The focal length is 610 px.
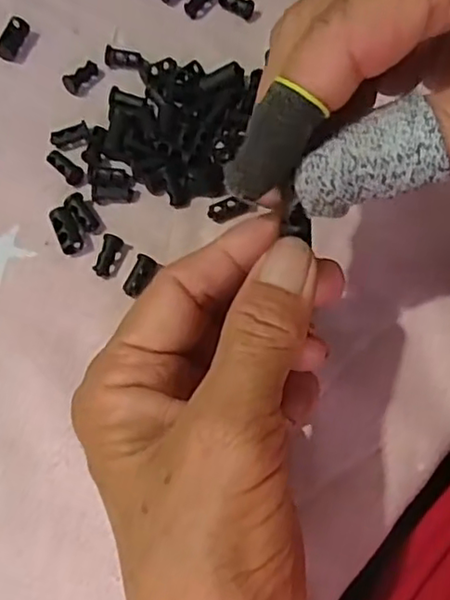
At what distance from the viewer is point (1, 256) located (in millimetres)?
251

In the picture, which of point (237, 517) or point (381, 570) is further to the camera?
point (381, 570)

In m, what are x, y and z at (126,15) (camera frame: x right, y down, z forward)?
(-0.046, -0.133, 0.297)

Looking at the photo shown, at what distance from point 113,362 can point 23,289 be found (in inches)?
3.36

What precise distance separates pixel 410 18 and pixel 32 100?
18.2cm

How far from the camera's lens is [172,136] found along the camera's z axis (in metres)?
0.26

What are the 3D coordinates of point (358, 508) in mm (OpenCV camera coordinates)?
(48, 75, 215)

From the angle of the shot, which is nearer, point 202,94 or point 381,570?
point 381,570

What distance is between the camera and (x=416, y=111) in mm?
165

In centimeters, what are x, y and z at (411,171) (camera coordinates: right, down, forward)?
(5.0, -3.5, 16.9)

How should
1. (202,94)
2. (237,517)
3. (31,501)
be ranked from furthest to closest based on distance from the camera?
(202,94), (31,501), (237,517)

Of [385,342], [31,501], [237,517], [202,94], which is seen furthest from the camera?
[202,94]

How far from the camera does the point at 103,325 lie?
0.786 feet

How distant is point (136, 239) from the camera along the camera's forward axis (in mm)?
256

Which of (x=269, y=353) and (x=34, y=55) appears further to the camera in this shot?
(x=34, y=55)

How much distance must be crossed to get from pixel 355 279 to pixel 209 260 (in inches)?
3.24

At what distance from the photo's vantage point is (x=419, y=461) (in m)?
0.22

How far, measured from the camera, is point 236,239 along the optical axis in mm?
187

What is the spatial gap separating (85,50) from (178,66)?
0.141ft

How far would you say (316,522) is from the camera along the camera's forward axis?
21.3 cm

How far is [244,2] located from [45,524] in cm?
24.1

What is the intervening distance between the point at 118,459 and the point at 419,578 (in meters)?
0.12

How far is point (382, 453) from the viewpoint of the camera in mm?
221
